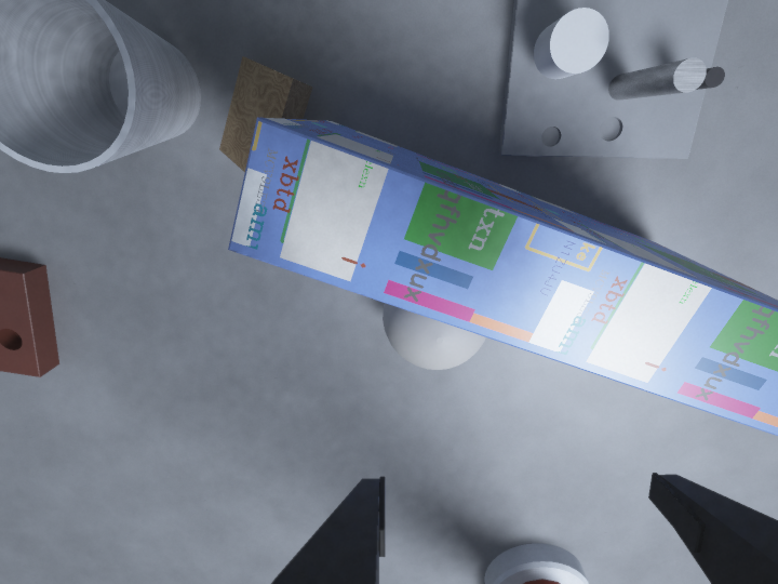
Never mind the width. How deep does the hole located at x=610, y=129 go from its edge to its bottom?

0.3 centimeters.

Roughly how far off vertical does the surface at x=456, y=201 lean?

90 deg.

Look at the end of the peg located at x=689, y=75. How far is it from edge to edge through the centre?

1.3 centimeters.

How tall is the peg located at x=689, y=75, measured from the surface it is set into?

6.3 centimeters.

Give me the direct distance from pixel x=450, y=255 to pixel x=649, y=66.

19.3 centimeters.

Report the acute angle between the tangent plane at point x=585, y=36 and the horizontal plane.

0 deg.

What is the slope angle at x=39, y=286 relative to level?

90 deg.

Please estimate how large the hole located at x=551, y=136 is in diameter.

1.1 centimeters.

